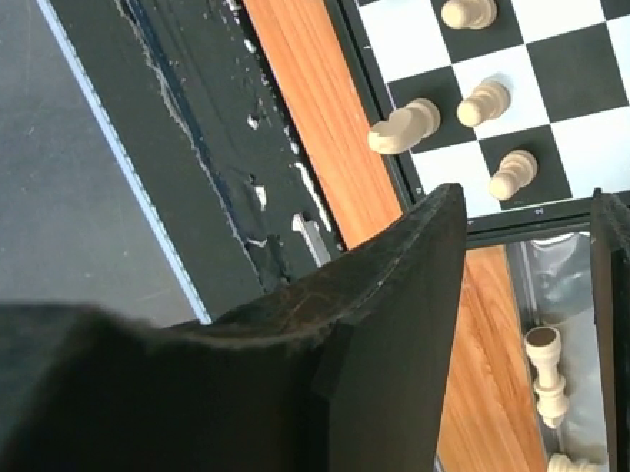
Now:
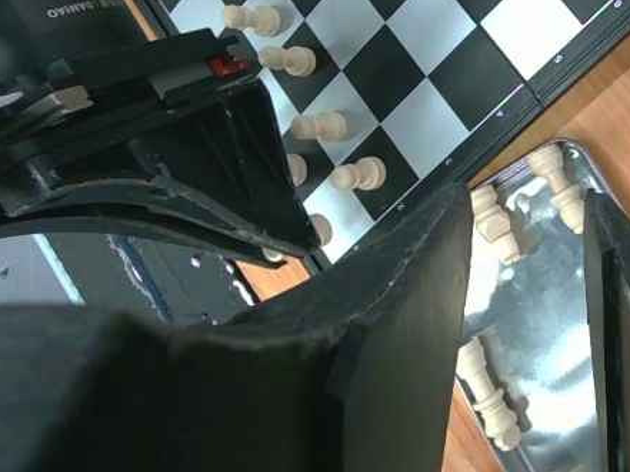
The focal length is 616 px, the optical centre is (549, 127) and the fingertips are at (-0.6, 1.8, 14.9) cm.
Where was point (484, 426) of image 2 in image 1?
[538, 405]
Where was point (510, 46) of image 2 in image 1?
out of view
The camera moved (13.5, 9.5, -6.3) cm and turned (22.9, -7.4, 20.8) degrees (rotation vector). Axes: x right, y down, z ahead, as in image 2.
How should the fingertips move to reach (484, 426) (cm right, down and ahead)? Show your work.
In image 1: (538, 405)
Lens distortion: small
With the camera's turn undone = (538, 405) rotated by (-22.9, 7.4, -20.8) degrees = (819, 757)
Parallax in x = 819 - 484 = 335 px
Pixels from centre = 819 - 549 = 270 px
Depth = (focal length * move right - pixels from centre * move ahead) / parallax = (616 * 13.5 - 270 * (-6.3)) / 335 = (8316 - (-1701)) / 335 = 10017 / 335 = 29.9 cm
Right of the camera: about -3.2 cm
Down from the camera: about 14.7 cm
Offset = (right, down, depth) - fingertips = (-3.2, 14.7, 29.9) - (-0.6, 1.8, 14.9) = (-2.6, 12.9, 15.0) cm
If I closed now, would that point be between the fingertips? no
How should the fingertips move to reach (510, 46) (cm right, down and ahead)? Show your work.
In image 1: out of view, so can't triangulate
Depth by eye: about 28.0 cm
Right of the camera = (x - centre x) * depth / focal length = (510 - 549) * 28.0 / 616 = -1.8 cm
Down from the camera = (y - centre y) * depth / focal length = (46 - 127) * 28.0 / 616 = -3.7 cm
Offset = (right, down, depth) - fingertips = (-1.8, -3.7, 28.0) - (-0.6, 1.8, 14.9) = (-1.2, -5.5, 13.1) cm
If I closed now, would that point be between the fingertips? no
